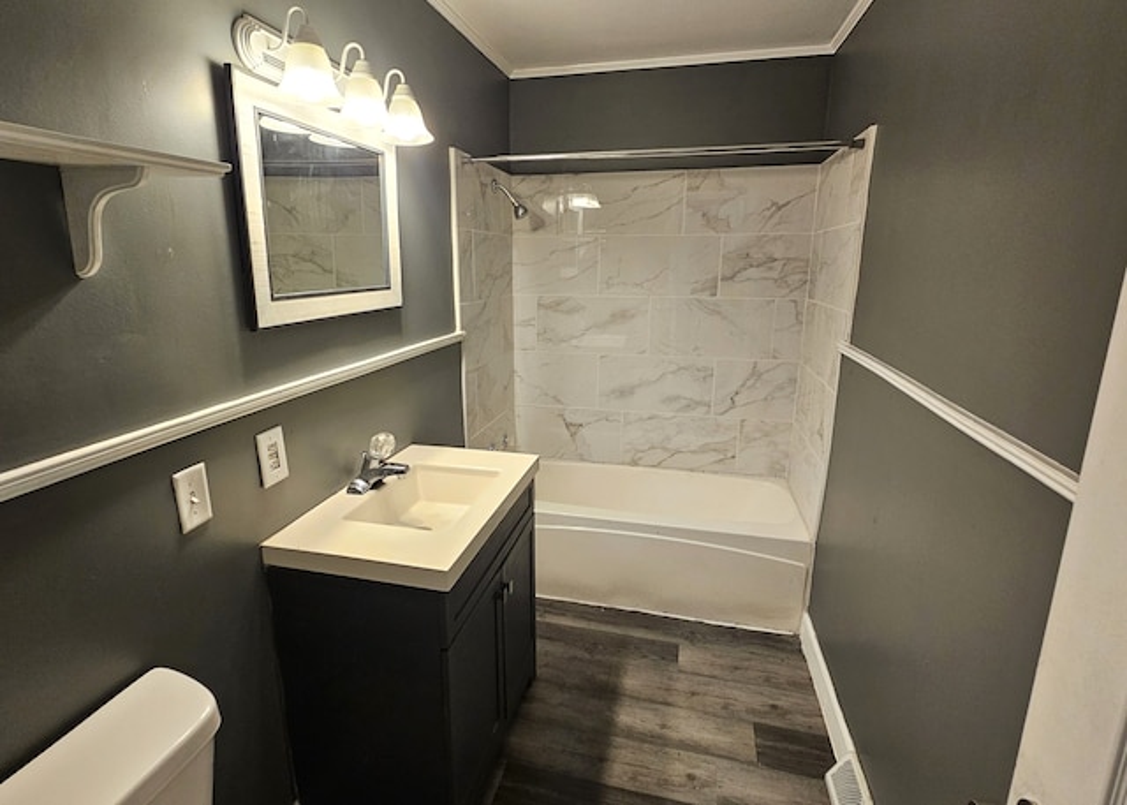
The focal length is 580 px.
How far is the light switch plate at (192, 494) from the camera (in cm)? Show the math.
Edge pixels: (188, 467), (198, 528)
Real size ~ 12.7 cm
Size in pixels = sqrt((198 - 188)**2 + (528 - 467)**2) = 62 px
Depth = focal length * real size / size in pixels = 580 * 12.7 / 62 = 118.8 cm
